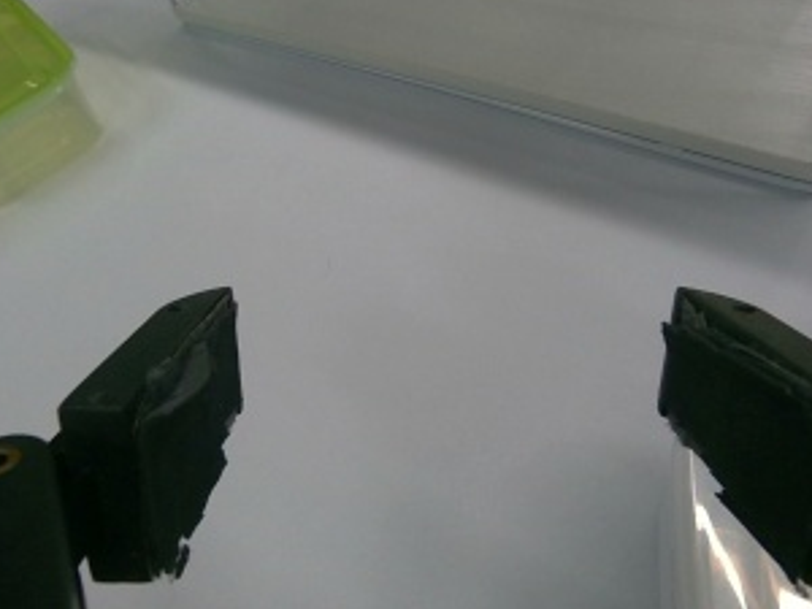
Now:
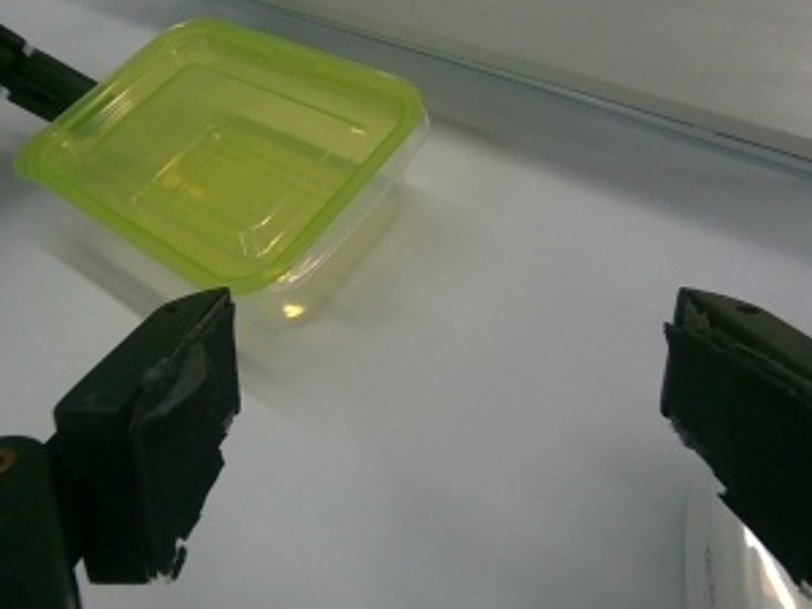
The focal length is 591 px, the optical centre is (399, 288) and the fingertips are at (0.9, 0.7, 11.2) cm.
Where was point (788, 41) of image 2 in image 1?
[750, 61]
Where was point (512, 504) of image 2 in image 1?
[493, 512]
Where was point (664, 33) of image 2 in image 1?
[633, 56]
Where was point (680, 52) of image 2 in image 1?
[648, 74]
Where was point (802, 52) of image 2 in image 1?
[762, 71]
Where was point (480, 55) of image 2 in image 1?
[457, 80]
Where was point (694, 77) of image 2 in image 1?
[661, 97]
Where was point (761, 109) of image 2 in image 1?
[725, 126]
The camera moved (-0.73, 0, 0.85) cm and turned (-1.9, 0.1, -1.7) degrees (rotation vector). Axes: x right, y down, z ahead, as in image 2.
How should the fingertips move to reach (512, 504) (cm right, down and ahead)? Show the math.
Same point in image 1: (493, 512)
Lens distortion: small
Corrected for the turn = (493, 512) rotated by (1.9, -0.1, 1.7) degrees = (485, 492)
Parallax in x = 485 - 512 = -27 px
Pixels from centre = 485 - 399 = 86 px
Depth = (focal length * move right - pixels from centre * move ahead) / parallax = (591 * (-0.73) - 86 * 0.85) / (-27) = (-431.43 - 73.1) / (-27) = -504.53 / (-27) = 18.7 cm
Right of the camera = (x - centre x) * depth / focal length = (512 - 399) * 18.7 / 591 = 3.6 cm
Down from the camera = (y - centre y) * depth / focal length = (504 - 288) * 18.7 / 591 = 6.8 cm
Offset = (right, down, depth) - fingertips = (3.6, 6.8, 18.7) - (0.9, 0.7, 11.2) = (2.7, 6.1, 7.5) cm
Between the fingers? no
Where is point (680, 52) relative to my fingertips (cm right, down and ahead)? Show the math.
Same point in image 1: (648, 74)
Lens distortion: small, but there's too little parallax to triangulate reliably
Depth by eye: about 25.8 cm
Right of the camera: about 12.4 cm
Down from the camera: about -10.4 cm
Offset = (right, down, depth) - fingertips = (12.4, -10.4, 25.8) - (0.9, 0.7, 11.2) = (11.5, -11.1, 14.6) cm
Between the fingers? no
